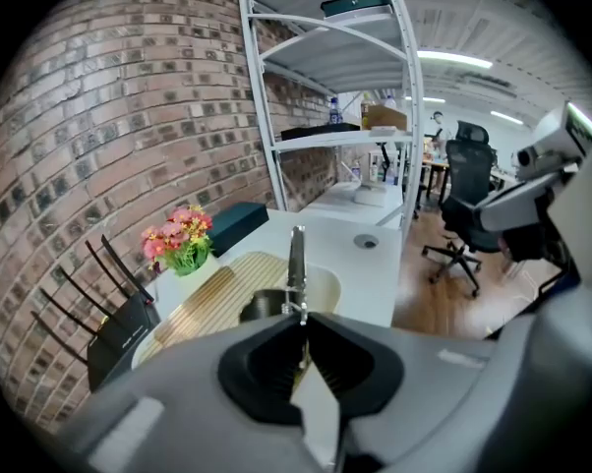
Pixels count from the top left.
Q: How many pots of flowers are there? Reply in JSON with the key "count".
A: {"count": 1}
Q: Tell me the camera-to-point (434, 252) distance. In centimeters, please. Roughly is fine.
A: 125 centimetres.
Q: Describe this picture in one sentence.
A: A wide-angle view past a grey and black gripper shows a white tabletop with a ribbed beige tray, a metal faucet, a pot of pink and red flowers and a black device with antennas, beside a brick wall, metal shelves and a black office chair.
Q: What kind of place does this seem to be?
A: It looks like an indoor office or workshop with a wooden-looking floor.
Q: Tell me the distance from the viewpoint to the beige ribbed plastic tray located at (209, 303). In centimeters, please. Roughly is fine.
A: 14 centimetres.
